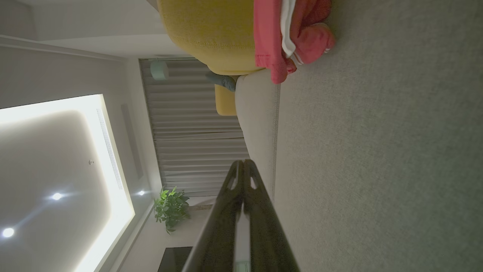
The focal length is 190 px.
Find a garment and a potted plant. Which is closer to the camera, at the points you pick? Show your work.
Garment: pixel (312, 39), depth ~ 16.9 cm
Potted plant: pixel (171, 205), depth ~ 353.0 cm
Compare the depths: 16.9 < 353.0
Closer to the camera: garment
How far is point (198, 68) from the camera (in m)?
3.571
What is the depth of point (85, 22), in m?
1.552
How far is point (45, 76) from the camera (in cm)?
191.2
